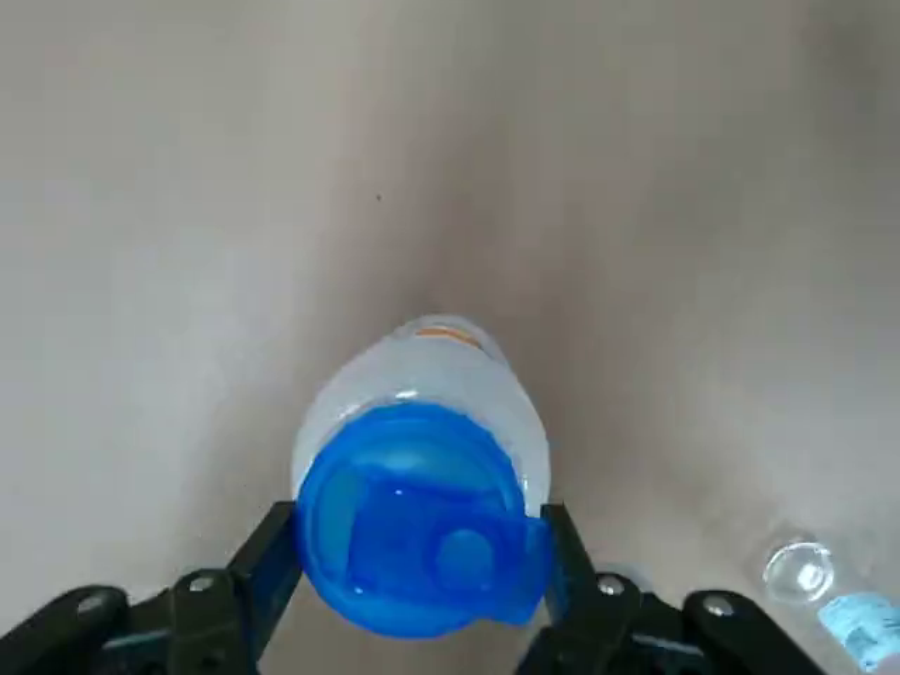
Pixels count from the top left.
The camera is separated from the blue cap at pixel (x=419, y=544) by 13.6 cm.
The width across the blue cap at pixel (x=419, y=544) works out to 5.9 cm.
